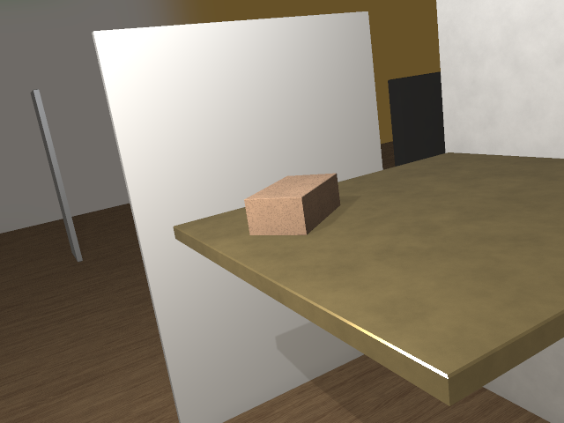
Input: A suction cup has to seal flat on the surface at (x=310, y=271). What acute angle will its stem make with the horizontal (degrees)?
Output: 90°.
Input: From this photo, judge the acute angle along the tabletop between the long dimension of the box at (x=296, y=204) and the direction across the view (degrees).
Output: 66°.
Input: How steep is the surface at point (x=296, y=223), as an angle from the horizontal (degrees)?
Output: 90°.
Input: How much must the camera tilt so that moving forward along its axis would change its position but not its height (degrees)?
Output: 14°.
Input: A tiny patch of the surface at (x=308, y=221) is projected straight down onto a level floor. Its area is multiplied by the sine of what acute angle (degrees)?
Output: 1°.
